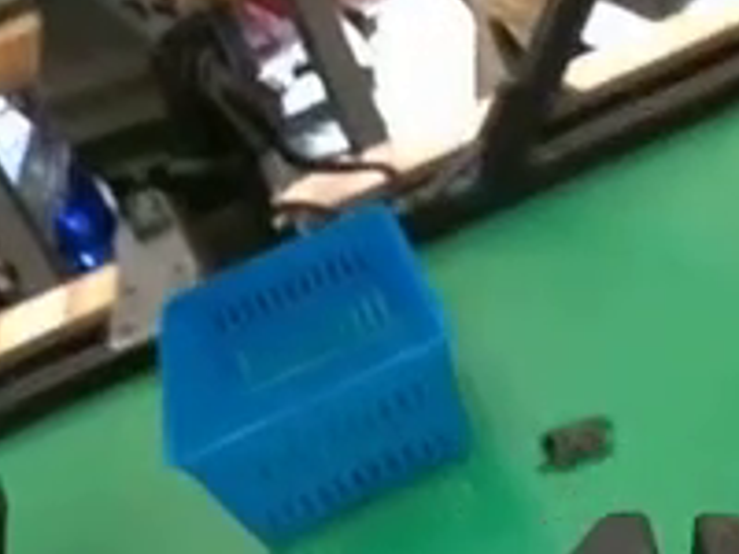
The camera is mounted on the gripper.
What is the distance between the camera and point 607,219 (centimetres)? about 60.2 cm
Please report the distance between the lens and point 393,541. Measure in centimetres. about 44.5 cm
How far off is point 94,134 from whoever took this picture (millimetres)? about 612 mm
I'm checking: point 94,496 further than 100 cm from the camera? no
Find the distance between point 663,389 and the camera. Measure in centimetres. about 45.7 cm
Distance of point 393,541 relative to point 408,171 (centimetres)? about 30.0 cm
